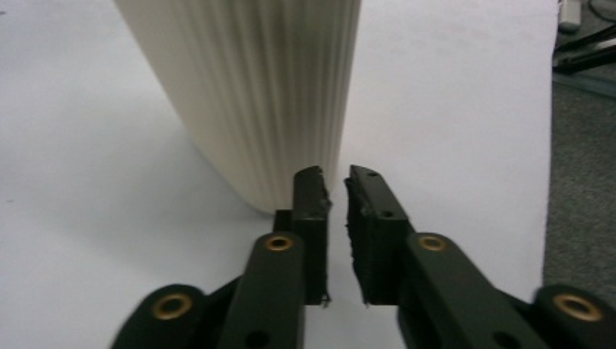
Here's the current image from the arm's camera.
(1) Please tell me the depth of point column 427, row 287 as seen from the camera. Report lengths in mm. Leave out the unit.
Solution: 60
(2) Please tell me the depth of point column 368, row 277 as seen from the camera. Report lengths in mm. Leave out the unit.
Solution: 78
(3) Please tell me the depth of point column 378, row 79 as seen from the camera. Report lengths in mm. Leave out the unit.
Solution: 204
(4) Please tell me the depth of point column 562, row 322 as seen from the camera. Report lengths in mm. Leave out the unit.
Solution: 53
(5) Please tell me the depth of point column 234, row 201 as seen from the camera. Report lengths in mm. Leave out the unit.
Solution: 163
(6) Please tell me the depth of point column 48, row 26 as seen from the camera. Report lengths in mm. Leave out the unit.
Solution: 233
